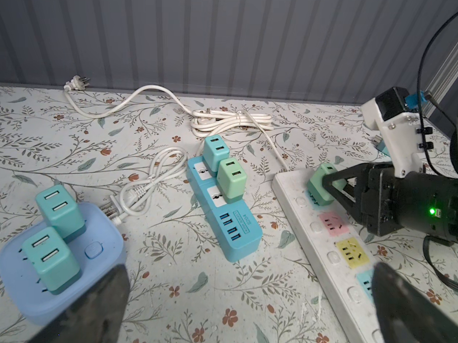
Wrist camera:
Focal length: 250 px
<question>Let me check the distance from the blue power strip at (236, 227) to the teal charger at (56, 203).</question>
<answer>~19.8 centimeters</answer>
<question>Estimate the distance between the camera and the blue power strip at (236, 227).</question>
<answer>Looks like 32.1 centimeters.</answer>
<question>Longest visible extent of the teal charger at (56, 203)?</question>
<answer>My estimate is 5.7 centimeters.</answer>
